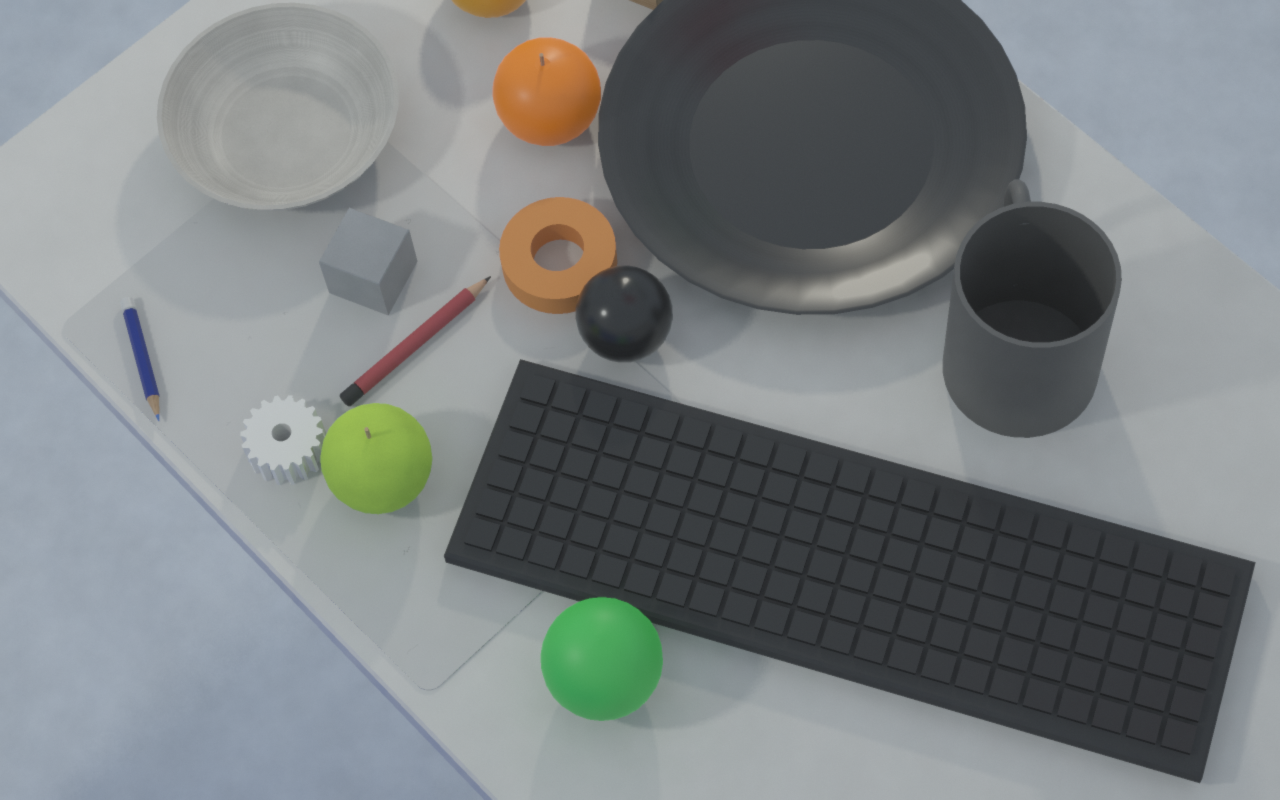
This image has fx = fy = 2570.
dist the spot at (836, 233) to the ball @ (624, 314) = 0.16 m.
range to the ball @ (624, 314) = 1.47 m.
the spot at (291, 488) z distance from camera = 1.49 m.
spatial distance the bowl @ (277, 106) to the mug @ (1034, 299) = 0.48 m.
